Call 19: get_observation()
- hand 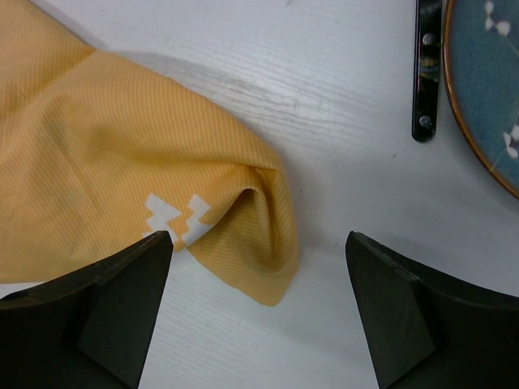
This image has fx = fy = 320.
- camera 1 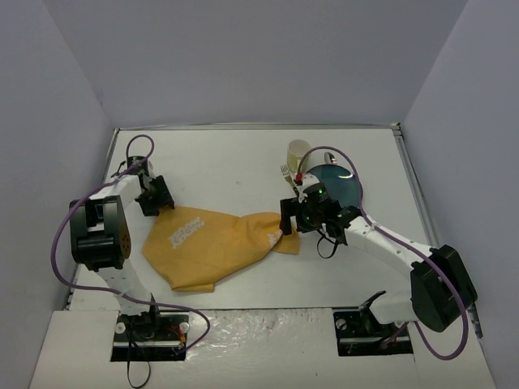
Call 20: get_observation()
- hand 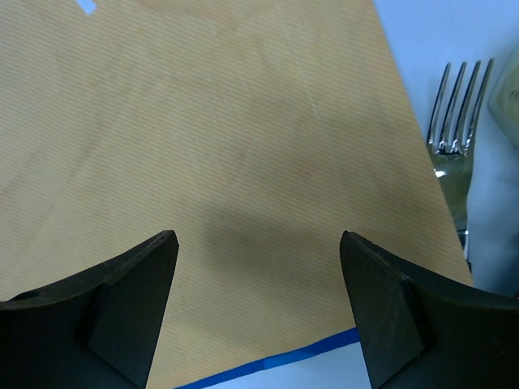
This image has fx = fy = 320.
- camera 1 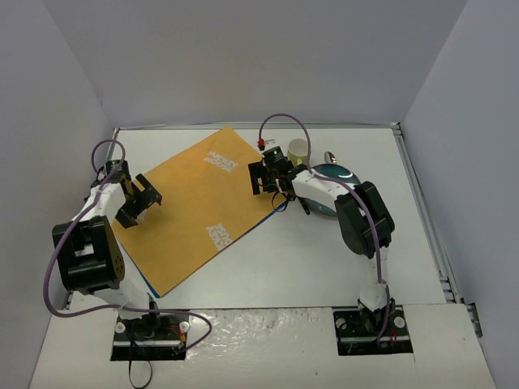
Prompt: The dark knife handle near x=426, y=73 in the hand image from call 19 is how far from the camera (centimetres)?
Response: 18.4

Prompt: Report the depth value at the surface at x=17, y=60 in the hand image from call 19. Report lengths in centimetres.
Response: 22.5

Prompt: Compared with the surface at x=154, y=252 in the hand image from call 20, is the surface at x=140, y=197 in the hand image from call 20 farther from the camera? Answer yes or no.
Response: yes

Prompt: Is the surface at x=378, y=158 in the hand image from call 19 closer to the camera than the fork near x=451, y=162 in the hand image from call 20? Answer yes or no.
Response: no

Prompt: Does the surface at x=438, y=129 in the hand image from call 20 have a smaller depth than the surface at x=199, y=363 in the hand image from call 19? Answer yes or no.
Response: yes

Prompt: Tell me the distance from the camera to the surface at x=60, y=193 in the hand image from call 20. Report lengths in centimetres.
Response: 19.3

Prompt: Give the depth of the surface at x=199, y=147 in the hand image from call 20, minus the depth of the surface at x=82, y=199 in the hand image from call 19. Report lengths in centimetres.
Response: -4.0

